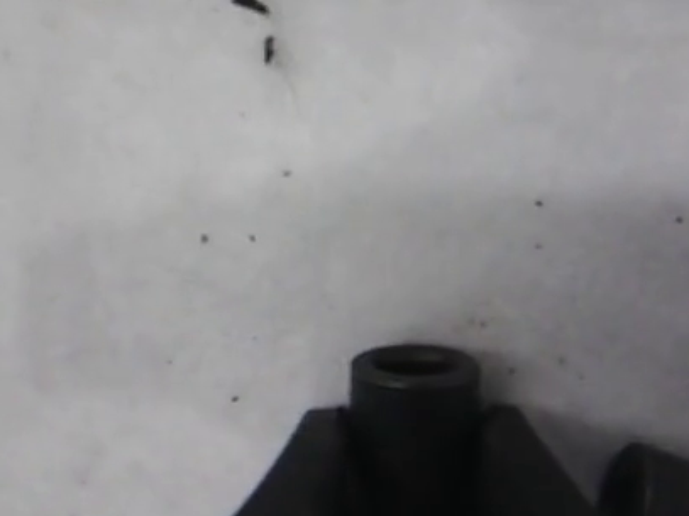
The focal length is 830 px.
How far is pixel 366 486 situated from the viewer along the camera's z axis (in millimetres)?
106

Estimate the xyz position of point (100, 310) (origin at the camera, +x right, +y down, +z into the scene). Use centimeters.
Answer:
(-3.5, 0.7, 12.2)

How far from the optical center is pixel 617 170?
110mm

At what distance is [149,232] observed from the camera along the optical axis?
119 mm

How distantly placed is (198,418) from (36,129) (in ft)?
0.152

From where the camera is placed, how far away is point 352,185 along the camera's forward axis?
11.5cm

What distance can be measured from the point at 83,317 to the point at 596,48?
3.17 inches

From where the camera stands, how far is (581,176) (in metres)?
0.111

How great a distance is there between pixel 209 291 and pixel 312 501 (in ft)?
0.132

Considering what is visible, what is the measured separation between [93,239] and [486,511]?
6.5 cm

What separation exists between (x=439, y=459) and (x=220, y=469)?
3.7cm

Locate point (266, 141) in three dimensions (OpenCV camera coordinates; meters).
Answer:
(-0.011, -0.016, 0.115)

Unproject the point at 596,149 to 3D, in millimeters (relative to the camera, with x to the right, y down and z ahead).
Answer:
(34, -15, 110)

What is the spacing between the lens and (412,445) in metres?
0.102

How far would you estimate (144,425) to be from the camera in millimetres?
124

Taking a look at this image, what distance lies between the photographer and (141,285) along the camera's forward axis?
0.396 ft

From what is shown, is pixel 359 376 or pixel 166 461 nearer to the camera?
pixel 359 376

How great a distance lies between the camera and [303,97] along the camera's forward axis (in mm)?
113

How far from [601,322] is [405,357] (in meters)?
0.028
